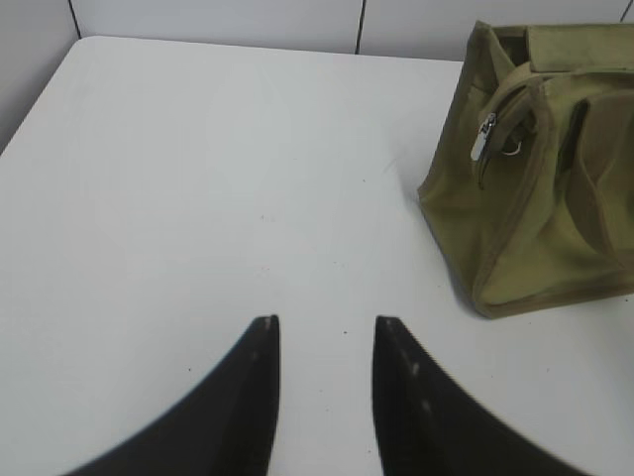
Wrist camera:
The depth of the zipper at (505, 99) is 0.357m.
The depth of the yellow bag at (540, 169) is 0.341m.
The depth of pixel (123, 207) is 0.466m.
